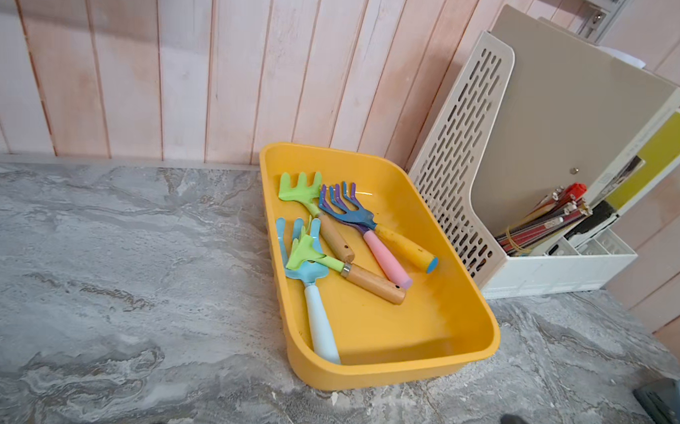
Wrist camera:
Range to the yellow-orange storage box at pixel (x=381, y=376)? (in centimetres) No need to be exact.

30 cm

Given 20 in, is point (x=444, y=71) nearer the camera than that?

no

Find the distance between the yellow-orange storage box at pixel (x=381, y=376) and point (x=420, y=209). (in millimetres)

259 mm

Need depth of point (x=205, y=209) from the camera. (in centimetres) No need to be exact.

46 cm

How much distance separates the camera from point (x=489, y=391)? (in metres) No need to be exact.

0.38 m

